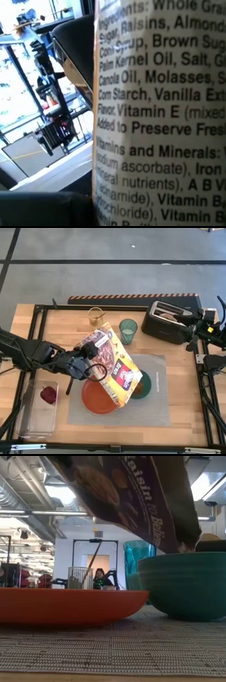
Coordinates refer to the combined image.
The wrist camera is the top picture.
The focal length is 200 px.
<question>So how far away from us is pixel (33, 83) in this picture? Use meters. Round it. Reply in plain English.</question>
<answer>The z-distance from the camera to pixel (33, 83) is 3.55 meters.</answer>
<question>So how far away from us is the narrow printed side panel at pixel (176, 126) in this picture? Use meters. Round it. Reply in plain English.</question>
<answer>The z-distance from the camera to the narrow printed side panel at pixel (176, 126) is 0.03 meters.</answer>
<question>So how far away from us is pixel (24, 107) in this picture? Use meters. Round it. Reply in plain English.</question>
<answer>The z-distance from the camera to pixel (24, 107) is 3.80 meters.</answer>
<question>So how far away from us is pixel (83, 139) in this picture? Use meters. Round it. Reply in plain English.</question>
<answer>The z-distance from the camera to pixel (83, 139) is 4.62 meters.</answer>
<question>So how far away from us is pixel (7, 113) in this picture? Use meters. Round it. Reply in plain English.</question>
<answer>The z-distance from the camera to pixel (7, 113) is 3.71 meters.</answer>
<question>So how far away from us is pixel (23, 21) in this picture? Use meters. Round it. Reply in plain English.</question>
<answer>The z-distance from the camera to pixel (23, 21) is 2.11 meters.</answer>
